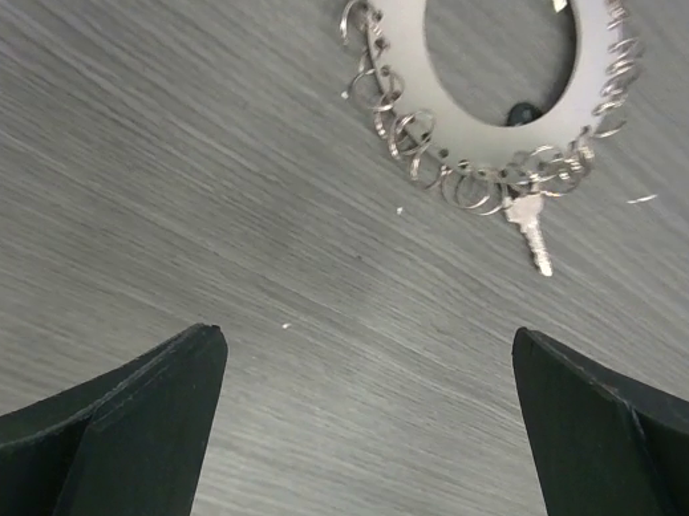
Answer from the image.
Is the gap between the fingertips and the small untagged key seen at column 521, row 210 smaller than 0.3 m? Yes.
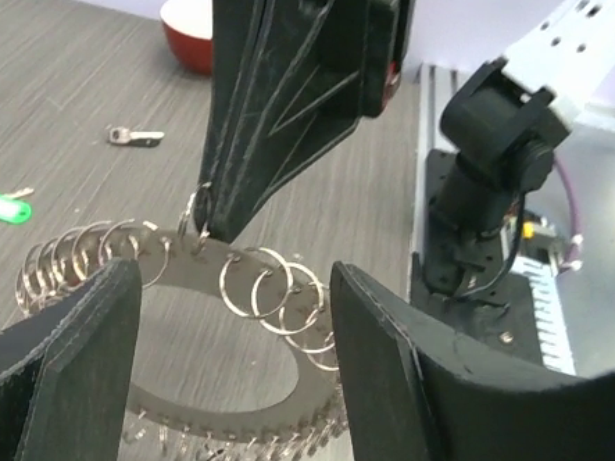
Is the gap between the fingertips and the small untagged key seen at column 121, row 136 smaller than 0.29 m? No.
